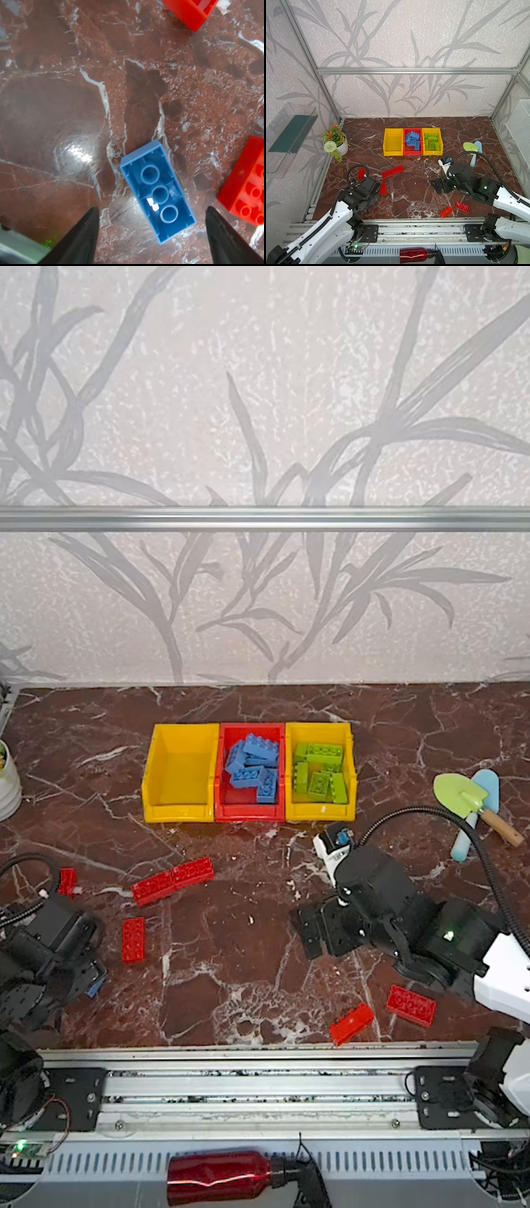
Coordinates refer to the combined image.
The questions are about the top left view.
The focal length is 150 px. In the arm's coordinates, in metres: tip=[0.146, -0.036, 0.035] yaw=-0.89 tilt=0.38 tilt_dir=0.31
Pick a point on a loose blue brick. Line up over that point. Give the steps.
Loose blue brick: pixel (158, 194)
Where the gripper would land: (147, 204)
Offset right in the picture ≈ 0.008 m
Offset up in the picture ≈ 0.007 m
Picture right, in the arm's axes = (cos(yaw), sin(yaw)) = (cos(-0.89), sin(-0.89)) = (0.629, -0.777)
Picture up, in the arm's axes = (-sin(yaw), cos(yaw)) = (0.777, 0.629)
Move = offset right * picture right + offset up * picture up = 0.008 * (0.629, -0.777) + 0.007 * (0.777, 0.629) = (0.010, -0.002) m
Goal = tip + move = (0.146, -0.036) + (0.010, -0.002) = (0.156, -0.038) m
Distance to move = sqrt(0.010^2 + (-0.002)^2) = 0.010 m
Lined up before moving (within 0.02 m)? 0.010 < 0.02, so yes
